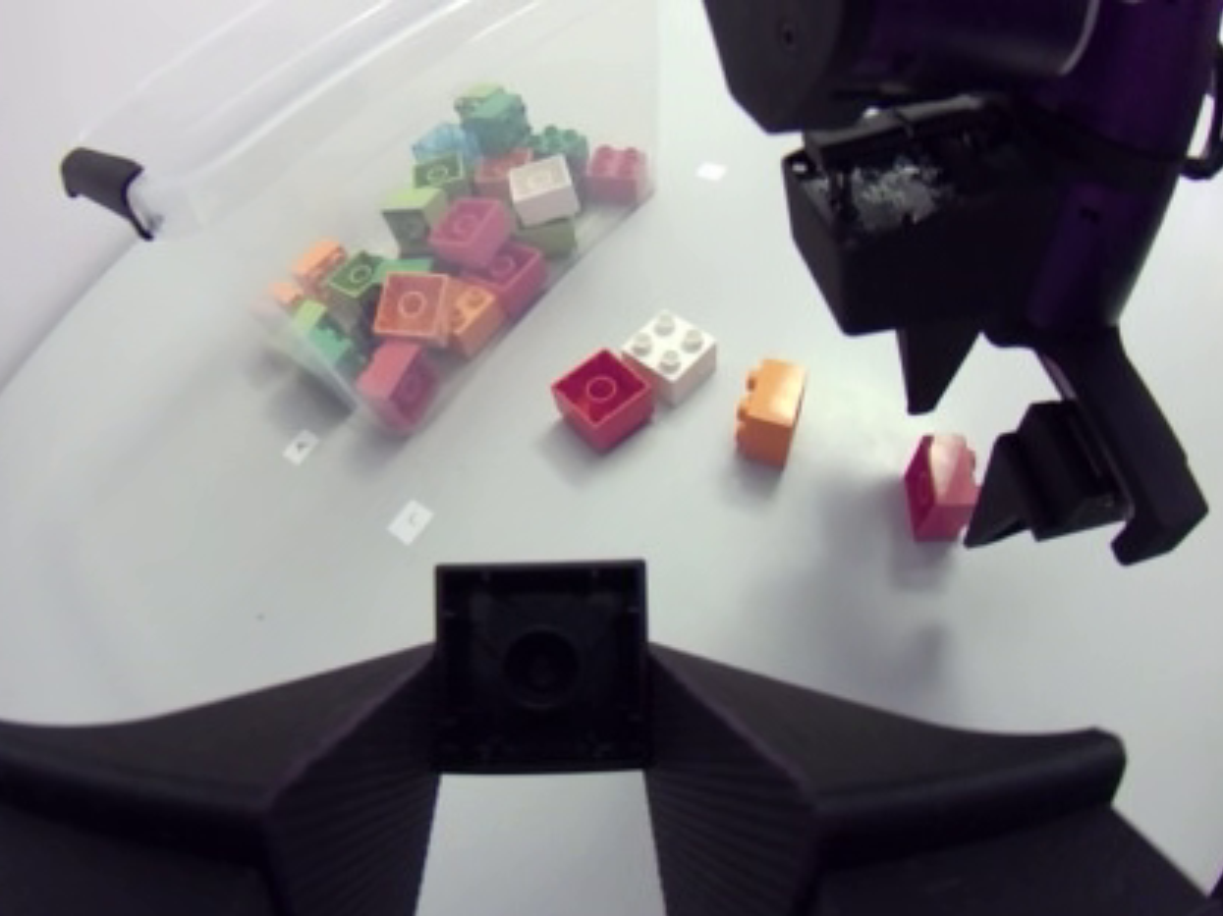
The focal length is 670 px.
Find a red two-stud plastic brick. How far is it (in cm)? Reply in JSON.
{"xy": [605, 396], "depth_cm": 29.0}
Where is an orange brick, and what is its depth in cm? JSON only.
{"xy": [776, 381], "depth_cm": 25.5}
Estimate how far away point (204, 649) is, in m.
0.28
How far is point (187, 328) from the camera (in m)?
0.42
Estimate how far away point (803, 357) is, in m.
0.30
